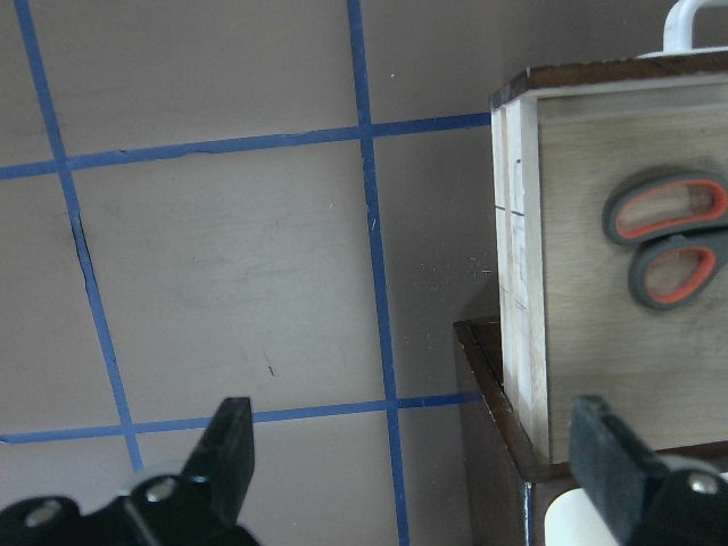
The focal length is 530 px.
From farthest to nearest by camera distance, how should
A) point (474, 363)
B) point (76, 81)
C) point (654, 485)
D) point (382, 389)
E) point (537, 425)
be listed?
point (382, 389) → point (76, 81) → point (474, 363) → point (537, 425) → point (654, 485)

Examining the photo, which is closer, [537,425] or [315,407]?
[537,425]

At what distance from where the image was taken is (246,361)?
0.46 m

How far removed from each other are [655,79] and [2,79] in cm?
44.1

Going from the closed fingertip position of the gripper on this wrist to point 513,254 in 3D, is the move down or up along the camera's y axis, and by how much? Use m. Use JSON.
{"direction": "up", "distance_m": 0.048}

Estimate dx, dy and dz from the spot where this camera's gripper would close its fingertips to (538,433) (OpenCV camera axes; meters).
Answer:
(0.077, 0.048, 0.123)

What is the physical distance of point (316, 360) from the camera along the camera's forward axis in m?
0.46

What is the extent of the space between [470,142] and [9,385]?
44.8cm

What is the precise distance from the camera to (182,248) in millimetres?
436

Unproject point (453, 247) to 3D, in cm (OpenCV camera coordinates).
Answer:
(6.6, -2.0, 43.8)

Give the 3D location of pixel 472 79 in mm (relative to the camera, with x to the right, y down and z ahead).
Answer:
(76, -146, 404)

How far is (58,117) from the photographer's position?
0.41 metres

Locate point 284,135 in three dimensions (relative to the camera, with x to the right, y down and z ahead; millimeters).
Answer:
(-68, -105, 413)

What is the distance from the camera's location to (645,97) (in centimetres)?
26.4

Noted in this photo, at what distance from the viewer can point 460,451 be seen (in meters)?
0.49

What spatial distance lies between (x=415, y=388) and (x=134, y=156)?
0.30m

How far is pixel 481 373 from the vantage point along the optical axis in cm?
35.8

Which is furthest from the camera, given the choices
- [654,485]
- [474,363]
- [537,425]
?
[474,363]

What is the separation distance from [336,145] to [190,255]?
0.492ft

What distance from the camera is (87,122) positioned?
40.9cm

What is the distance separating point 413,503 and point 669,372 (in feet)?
0.91

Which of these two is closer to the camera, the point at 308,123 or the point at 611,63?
the point at 611,63

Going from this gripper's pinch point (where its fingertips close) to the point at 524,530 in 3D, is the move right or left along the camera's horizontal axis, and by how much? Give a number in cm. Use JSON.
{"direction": "right", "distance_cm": 6.5}

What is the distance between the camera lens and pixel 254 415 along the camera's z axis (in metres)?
0.48

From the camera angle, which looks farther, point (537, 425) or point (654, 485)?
point (537, 425)

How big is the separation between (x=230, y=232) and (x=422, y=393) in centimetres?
21.6

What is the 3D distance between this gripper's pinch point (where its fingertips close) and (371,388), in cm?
31.9
